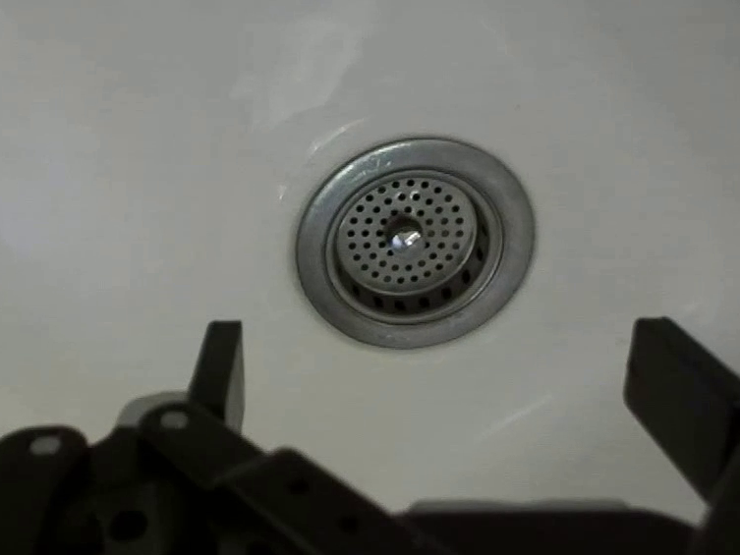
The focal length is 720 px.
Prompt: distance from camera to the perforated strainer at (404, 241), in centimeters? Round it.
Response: approximately 34 cm

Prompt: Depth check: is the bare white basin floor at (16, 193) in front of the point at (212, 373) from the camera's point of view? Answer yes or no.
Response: no

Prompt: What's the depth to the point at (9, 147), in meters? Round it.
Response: approximately 0.29 m

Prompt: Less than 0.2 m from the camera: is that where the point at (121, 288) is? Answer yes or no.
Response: no

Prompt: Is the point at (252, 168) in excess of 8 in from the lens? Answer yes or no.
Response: yes

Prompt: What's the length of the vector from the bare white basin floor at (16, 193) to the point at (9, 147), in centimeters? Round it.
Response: approximately 2 cm

